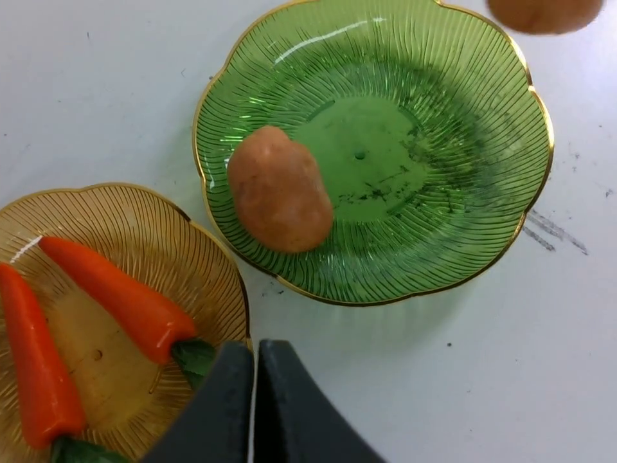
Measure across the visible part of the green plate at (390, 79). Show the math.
Actual size ≈ 24.9 cm
Edge pixels: (194, 152), (552, 152)
Apparent size = 552 - 194 = 358 px
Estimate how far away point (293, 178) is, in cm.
39.3
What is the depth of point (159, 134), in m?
0.488
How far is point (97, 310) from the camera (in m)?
0.444
